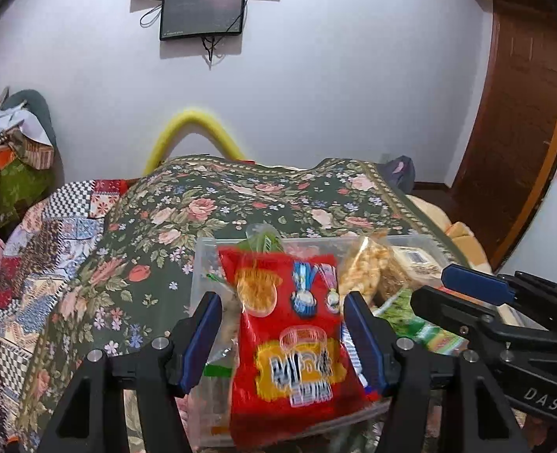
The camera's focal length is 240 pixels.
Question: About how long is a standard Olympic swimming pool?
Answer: An Olympic swimming pool is 50 metres long.

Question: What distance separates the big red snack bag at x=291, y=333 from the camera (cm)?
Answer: around 11.9 centimetres

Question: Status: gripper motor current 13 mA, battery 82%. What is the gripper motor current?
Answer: The gripper motor current is 13 mA.

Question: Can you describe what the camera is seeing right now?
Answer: A black gripper is reaching over a light-coloured bin filled with colourful packets, with a shiny packet near its fingers. The bin sits on a dark fabric with a flower pattern. A pale wall and a brown wooden door or panel are in the background.

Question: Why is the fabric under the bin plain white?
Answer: It isn't plain white; it is dark with a flower and leaf pattern.

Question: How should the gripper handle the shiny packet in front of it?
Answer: Grip it gently so the packet doesn't burst or its contents get crushed.

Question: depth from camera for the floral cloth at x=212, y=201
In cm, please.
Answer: around 35.9 centimetres

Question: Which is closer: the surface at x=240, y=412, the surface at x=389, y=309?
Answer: the surface at x=240, y=412

